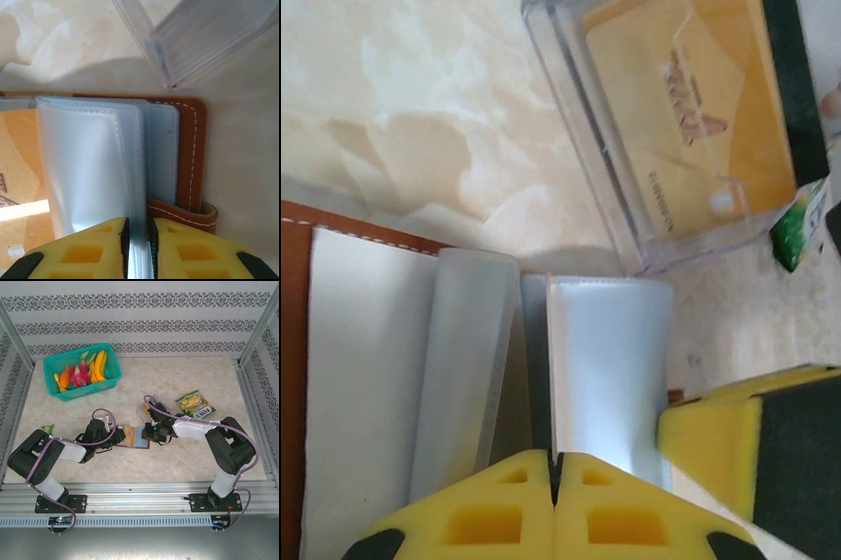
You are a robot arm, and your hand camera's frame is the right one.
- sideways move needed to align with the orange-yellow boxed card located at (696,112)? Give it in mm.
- right 51 millimetres
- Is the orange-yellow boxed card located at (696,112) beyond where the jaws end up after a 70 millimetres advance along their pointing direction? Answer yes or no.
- yes
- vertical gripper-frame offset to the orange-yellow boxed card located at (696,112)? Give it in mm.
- up 56 millimetres
